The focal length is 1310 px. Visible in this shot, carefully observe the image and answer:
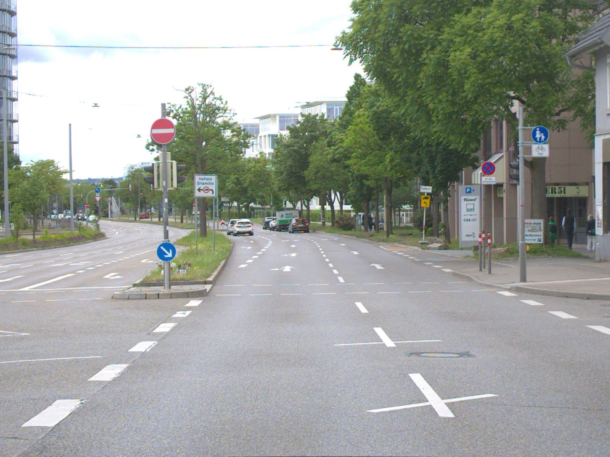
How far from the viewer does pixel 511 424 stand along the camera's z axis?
32.6ft

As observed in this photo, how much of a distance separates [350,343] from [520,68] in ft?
90.7

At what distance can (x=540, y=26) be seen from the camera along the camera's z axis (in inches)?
1679

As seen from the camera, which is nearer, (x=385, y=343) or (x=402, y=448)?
(x=402, y=448)

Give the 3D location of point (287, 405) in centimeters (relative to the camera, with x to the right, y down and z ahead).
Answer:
(-15, 150, 1113)

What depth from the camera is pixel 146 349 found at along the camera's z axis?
16.4 meters

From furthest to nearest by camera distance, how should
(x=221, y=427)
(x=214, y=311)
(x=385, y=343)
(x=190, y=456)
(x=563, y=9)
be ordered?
(x=563, y=9)
(x=214, y=311)
(x=385, y=343)
(x=221, y=427)
(x=190, y=456)

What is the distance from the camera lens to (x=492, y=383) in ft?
41.0

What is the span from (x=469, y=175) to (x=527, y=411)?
58.5m

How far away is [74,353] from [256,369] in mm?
2940

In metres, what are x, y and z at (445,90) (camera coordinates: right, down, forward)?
(4.87, -4.77, 45.41)

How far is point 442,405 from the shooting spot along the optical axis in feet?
36.1

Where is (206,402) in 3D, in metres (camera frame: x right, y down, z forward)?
(-0.85, 1.49, 11.29)

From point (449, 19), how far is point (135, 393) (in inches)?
1397

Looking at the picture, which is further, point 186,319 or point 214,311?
point 214,311

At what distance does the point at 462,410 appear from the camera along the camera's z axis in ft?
35.0

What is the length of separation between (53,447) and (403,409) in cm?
313

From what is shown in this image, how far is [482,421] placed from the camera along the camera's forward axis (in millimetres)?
10096

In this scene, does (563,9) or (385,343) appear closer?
(385,343)

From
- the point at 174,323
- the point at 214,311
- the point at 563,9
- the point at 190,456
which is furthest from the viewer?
the point at 563,9

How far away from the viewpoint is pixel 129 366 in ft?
47.0

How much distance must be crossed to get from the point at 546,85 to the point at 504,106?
1.62 metres

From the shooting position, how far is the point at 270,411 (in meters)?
10.8
